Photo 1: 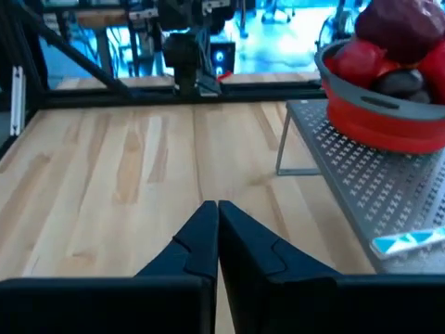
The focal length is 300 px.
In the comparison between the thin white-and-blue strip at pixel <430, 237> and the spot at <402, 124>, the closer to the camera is the thin white-and-blue strip at pixel <430, 237>.
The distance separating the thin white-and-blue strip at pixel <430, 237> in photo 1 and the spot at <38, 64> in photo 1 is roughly 0.812 m.
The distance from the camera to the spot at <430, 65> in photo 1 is 0.304 m.
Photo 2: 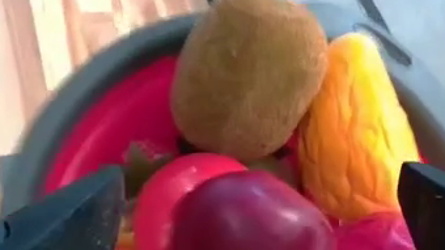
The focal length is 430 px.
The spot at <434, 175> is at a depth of 0.094 m.
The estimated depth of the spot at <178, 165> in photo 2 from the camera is 0.164 m.
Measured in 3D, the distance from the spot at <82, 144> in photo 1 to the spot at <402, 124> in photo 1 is 0.533 m.
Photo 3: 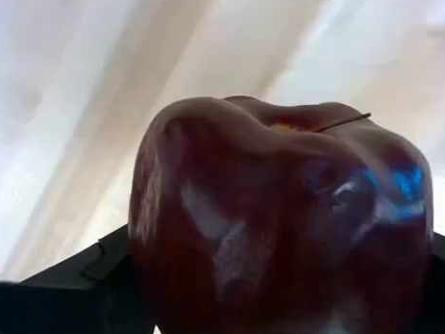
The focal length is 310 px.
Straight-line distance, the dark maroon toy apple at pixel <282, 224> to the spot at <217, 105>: 0.031 m.
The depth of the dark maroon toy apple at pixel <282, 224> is 0.056 m.
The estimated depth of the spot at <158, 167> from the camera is 0.067 m.
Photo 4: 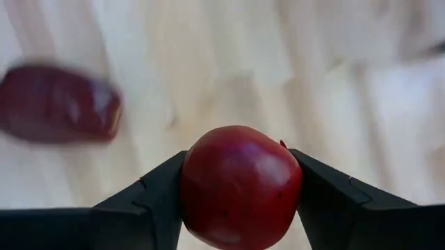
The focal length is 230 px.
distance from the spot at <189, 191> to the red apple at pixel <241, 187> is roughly 0.019 m
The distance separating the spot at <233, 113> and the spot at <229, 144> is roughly 0.155 m.
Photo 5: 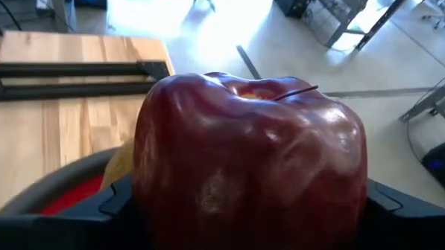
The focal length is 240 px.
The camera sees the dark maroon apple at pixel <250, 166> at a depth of 0.060 m.
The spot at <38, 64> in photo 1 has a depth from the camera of 0.690 m.
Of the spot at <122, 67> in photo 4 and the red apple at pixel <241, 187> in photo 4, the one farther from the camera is the spot at <122, 67> in photo 4.
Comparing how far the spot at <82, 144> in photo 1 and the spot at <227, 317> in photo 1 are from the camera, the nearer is the spot at <227, 317> in photo 1.
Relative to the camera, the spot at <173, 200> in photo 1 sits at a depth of 0.474 m.
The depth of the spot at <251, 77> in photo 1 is 0.878 m.
